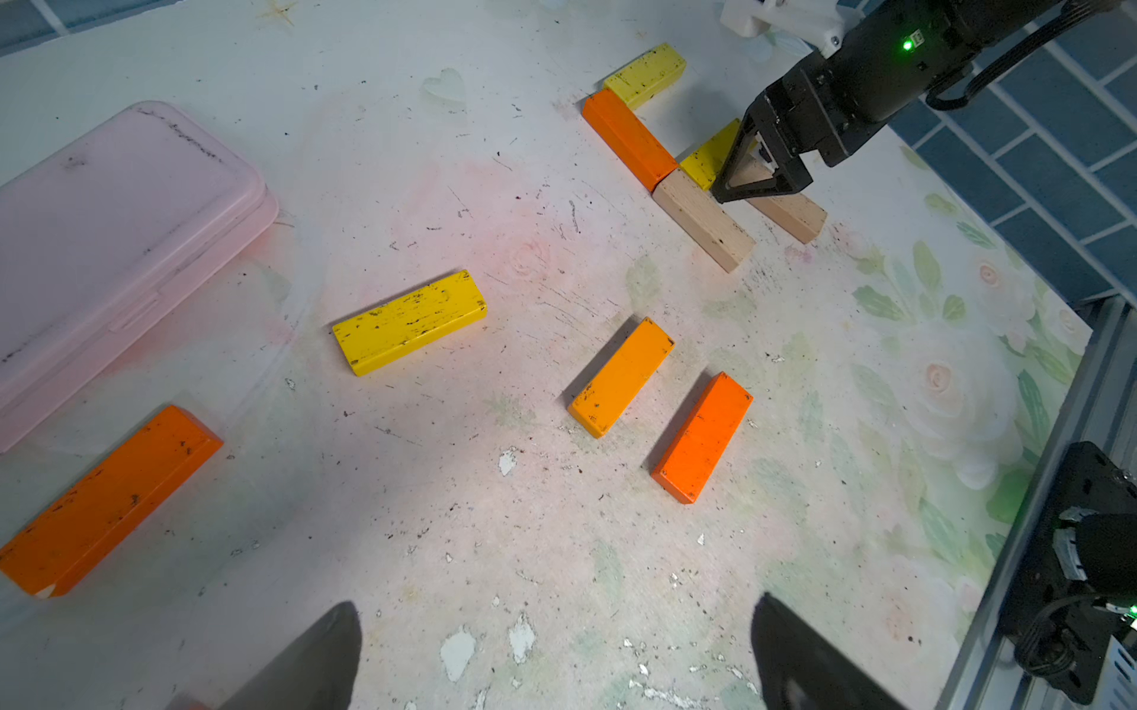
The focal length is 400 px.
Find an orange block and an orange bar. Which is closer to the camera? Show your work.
Orange block: at (684, 469), depth: about 25.7 cm
Orange bar: at (610, 116), depth: about 32.0 cm
Depths: 25.7 < 32.0
Closer: orange block
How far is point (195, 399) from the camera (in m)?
0.22
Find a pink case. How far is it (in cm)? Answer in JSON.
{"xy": [128, 218], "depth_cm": 21.3}
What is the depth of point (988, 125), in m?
0.42
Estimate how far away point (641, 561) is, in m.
0.25
